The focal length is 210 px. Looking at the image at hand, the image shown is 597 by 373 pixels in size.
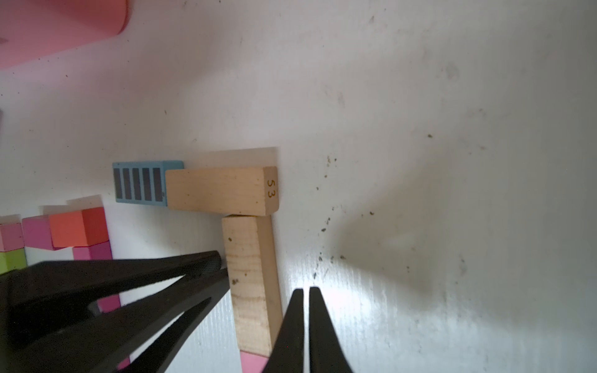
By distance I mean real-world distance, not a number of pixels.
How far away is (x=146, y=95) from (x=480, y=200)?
0.716 ft

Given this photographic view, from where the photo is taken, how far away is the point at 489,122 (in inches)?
3.53

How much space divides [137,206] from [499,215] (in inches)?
9.33

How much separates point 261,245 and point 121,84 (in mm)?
168

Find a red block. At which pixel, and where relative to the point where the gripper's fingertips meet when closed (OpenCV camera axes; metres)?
(78, 228), offset (-0.193, -0.015, 0.084)

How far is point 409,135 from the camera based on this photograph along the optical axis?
0.100 meters

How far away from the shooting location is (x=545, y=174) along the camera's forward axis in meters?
0.085

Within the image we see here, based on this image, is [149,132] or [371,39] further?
[149,132]

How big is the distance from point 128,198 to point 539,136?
238mm

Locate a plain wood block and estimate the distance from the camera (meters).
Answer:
(219, 191), 0.122 meters

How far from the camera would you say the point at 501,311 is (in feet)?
0.308

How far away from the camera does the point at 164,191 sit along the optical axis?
140 mm

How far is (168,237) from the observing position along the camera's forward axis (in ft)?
0.537

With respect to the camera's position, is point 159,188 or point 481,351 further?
point 159,188

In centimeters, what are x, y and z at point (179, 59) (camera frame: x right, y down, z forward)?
(-8.5, -8.0, 14.4)

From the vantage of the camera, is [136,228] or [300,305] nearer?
[300,305]

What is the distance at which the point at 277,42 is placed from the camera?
0.389 ft

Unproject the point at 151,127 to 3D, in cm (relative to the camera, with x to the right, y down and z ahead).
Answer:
(-11.4, -3.9, 15.8)

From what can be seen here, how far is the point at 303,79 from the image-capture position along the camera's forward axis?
0.115 m
